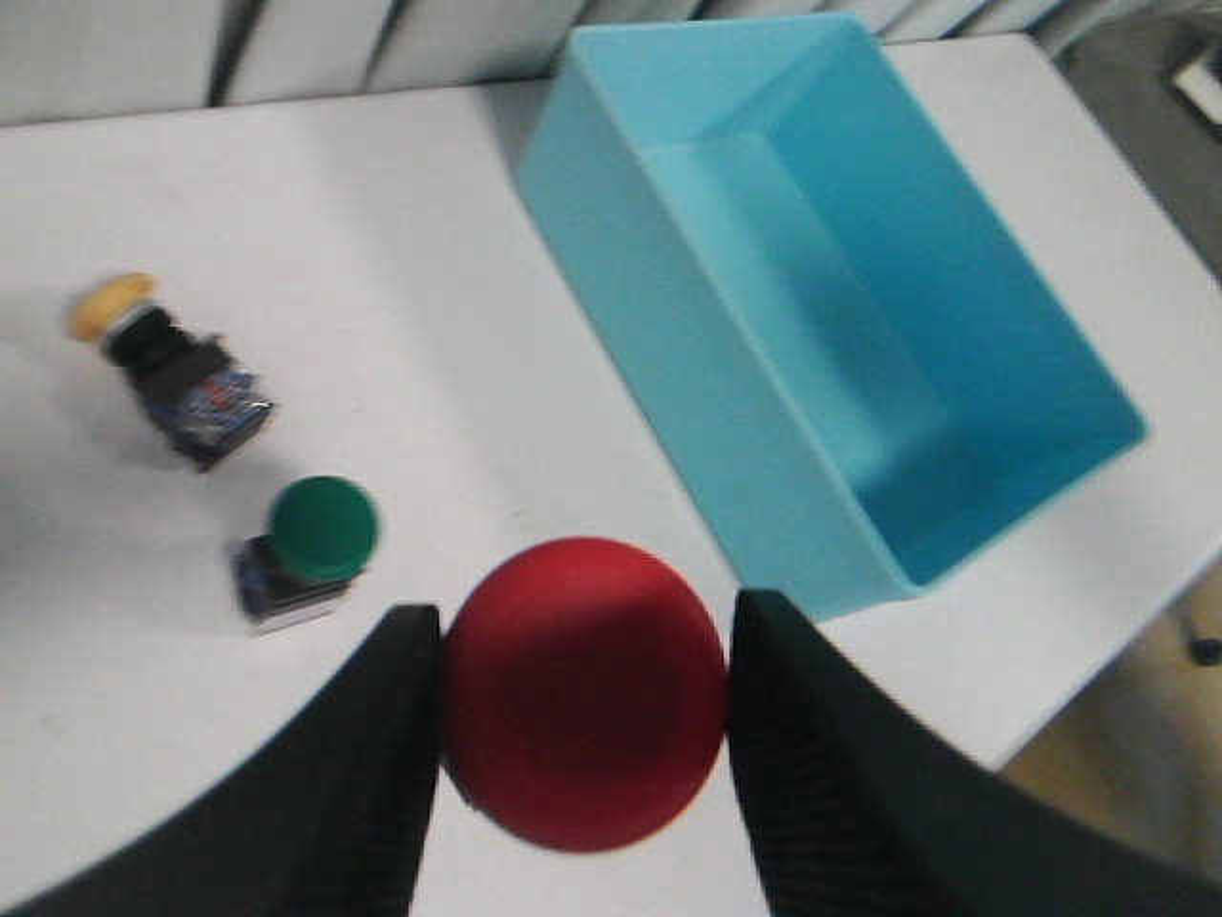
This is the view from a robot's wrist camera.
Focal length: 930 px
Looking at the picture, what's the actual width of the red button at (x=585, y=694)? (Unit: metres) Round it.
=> 0.03 metres
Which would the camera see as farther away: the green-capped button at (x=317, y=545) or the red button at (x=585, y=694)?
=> the green-capped button
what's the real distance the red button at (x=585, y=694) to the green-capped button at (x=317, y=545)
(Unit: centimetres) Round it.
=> 23 centimetres
